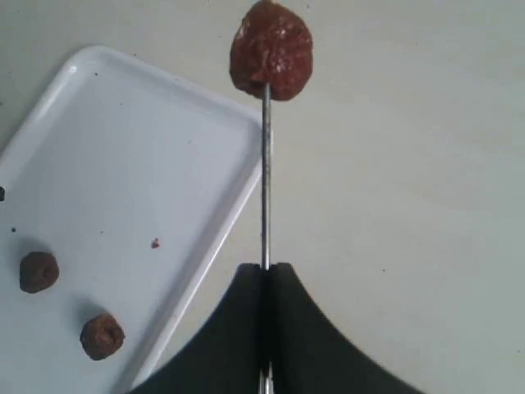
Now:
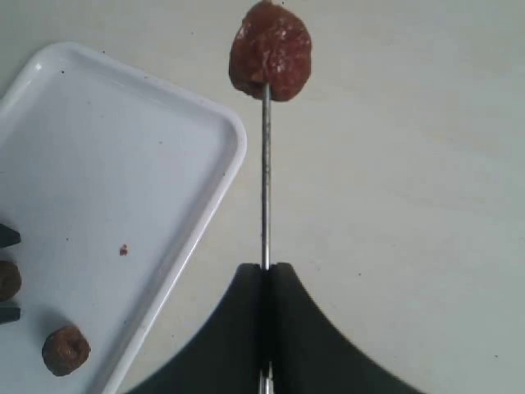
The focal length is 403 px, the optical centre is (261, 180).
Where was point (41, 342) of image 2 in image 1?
[79, 329]
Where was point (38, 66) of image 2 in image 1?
[74, 69]
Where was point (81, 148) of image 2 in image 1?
[114, 147]
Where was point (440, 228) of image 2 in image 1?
[459, 228]
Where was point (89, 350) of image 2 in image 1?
[124, 336]
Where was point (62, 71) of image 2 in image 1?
[96, 73]
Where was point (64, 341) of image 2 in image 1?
[101, 328]
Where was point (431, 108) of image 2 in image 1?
[451, 111]
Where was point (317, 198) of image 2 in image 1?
[339, 197]
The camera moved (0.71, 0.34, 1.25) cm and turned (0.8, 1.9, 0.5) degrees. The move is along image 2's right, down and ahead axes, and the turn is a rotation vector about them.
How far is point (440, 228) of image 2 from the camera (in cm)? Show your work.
Match in image 1: (459, 228)
Lens distortion: small
Without the rotation = (459, 228) rotated by (-0.8, -1.9, -0.5) degrees = (443, 231)
Shift in x = 443 − 440 = 3 px, too small to triangulate
Depth by eye ≈ 23.3 cm
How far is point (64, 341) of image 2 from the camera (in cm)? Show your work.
Match in image 1: (101, 328)
Lens distortion: small
Without the rotation = (101, 328) rotated by (-0.8, -1.9, -0.5) degrees = (86, 338)
Shift in x = 86 − 64 = 22 px
Pixels from centre = 86 − 261 = -175 px
Depth = (focal length × move right − pixels from centre × move ahead) ÷ shift = (403 × 0.71 − (-175) × 1.25) ÷ 22 = (286.13 − (-218.75)) ÷ 22 = 504.88 ÷ 22 = 22.9 cm
